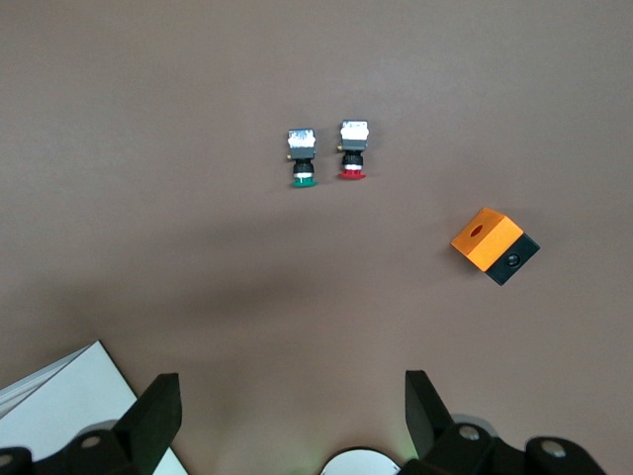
[request] How wide does the hand have to open to take the orange block (inches)?
[reply] about 2.8 inches
[request] What's the distance to the orange block from the camera position (inches)?
[reply] about 19.4 inches
